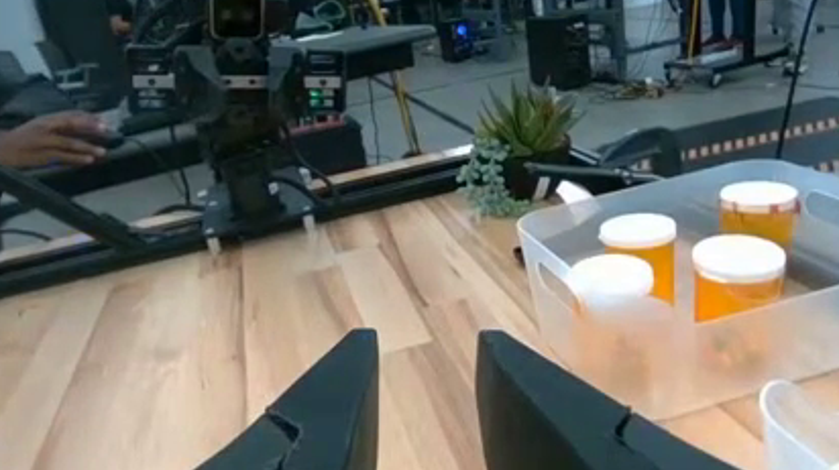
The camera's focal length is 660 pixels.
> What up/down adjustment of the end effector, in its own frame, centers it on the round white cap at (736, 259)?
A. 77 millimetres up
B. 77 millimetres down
B. 77 millimetres down
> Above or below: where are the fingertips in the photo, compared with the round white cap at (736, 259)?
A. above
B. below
B. below
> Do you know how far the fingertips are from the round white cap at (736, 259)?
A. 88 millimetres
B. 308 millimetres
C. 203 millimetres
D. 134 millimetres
B. 308 millimetres
